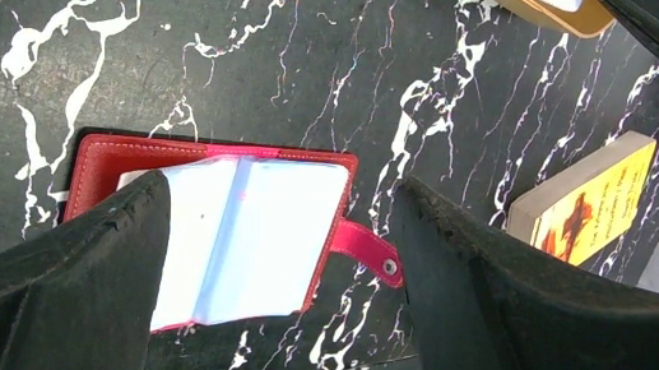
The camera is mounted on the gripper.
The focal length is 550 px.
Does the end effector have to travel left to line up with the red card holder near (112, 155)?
Yes.
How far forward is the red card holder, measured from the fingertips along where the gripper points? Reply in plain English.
The forward offset of the red card holder from the gripper's fingertips along the tool axis is 0.054 meters.
